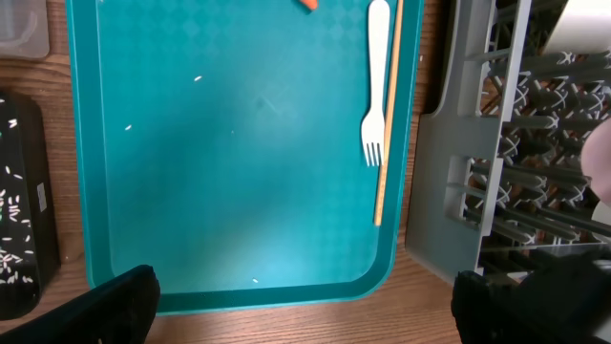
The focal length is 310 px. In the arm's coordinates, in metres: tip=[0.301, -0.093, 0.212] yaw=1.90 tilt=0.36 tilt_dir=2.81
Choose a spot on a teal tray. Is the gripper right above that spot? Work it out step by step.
Teal tray: pixel (227, 180)
Going straight down, the gripper lands at: (254, 169)
Gap right in the picture: about -0.027 m
Gap up in the picture: about -0.010 m
Picture right, in the arm's axes = (cos(yaw), sin(yaw)) = (cos(1.90), sin(1.90)) = (-0.323, 0.946)
Picture up, in the arm's axes = (-sin(yaw), cos(yaw)) = (-0.946, -0.323)
Move = gap right * picture right + gap up * picture up = -0.027 * (-0.323, 0.946) + (-0.010) * (-0.946, -0.323) = (0.018, -0.022) m
Goal = tip + move = (0.301, -0.093) + (0.018, -0.022) = (0.319, -0.115) m
Distance to move = sqrt(0.018^2 + (-0.022)^2) = 0.028 m
Lined up (within 0.02 m)? 0.028 >= 0.02, so no
